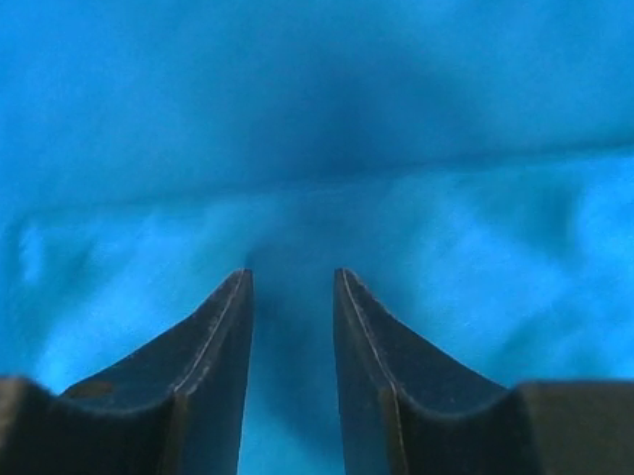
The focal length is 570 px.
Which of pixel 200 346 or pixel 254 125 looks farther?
pixel 254 125

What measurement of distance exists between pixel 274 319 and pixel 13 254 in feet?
0.267

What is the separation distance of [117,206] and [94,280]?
23 millimetres

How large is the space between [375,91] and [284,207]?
0.039 meters

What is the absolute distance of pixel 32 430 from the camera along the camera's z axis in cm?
3.5

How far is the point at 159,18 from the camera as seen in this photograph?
15.2 cm

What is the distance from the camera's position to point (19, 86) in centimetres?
16.0

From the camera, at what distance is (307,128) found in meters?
0.151

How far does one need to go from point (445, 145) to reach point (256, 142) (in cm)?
5.0

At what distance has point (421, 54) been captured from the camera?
14.5cm

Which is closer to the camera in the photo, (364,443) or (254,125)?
(364,443)

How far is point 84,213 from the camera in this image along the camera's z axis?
16.2 cm

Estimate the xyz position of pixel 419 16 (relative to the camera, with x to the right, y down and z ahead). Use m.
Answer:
(0.026, -0.057, 0.144)

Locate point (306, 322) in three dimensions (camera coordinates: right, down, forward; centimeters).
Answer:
(-0.3, 2.3, 15.8)

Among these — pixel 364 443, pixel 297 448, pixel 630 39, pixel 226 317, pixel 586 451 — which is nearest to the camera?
pixel 586 451

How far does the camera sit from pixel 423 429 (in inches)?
1.76

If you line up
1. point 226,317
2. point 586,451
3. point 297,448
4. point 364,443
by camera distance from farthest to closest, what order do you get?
1. point 297,448
2. point 226,317
3. point 364,443
4. point 586,451

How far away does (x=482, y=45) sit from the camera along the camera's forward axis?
143 millimetres

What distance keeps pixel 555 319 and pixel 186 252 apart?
102 mm

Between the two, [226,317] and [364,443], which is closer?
[364,443]

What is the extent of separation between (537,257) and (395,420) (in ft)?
0.364

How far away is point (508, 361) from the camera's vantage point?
6.17 inches

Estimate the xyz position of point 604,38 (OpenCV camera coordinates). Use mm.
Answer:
(71, -49, 139)
